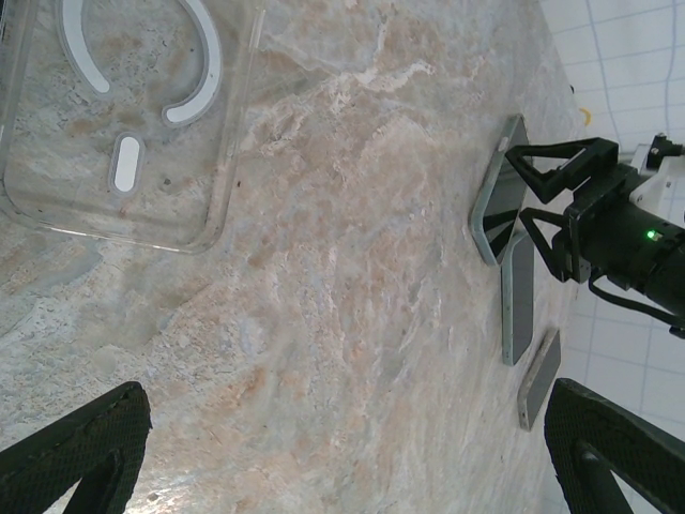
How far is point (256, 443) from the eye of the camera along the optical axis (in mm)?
209

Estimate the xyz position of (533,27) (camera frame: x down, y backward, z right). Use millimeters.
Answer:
(-253, -453, 210)

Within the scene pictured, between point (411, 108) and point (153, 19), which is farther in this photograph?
point (411, 108)

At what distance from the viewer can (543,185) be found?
333 millimetres

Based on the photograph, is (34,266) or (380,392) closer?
(34,266)

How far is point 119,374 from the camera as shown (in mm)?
154

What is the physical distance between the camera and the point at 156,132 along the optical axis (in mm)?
156

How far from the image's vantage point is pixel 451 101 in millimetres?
326

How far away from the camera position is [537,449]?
2.102 ft

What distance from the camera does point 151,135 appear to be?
0.508 feet

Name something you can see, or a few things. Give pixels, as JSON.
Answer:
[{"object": "clear case", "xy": [118, 118]}]

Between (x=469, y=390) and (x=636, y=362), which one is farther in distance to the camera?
(x=636, y=362)

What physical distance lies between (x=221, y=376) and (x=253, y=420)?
0.108 ft

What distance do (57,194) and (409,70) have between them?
22.6 centimetres

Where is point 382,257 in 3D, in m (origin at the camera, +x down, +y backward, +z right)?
(-0.001, -0.276, 0.027)

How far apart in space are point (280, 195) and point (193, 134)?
0.052 m

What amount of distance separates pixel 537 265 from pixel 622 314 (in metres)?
0.345

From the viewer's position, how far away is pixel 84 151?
0.139m
